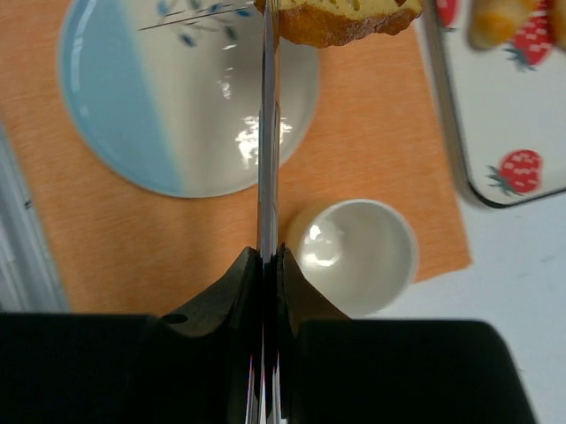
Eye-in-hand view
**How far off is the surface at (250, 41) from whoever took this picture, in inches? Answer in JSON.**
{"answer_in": 11.6}

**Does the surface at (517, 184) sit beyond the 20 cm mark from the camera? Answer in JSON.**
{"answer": true}

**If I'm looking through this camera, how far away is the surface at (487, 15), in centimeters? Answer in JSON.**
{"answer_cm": 31.5}

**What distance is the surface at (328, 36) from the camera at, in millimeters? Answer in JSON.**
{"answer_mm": 189}

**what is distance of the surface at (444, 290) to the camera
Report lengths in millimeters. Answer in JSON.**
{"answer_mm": 355}

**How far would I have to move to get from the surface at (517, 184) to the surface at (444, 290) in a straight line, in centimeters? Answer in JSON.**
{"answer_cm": 13.3}

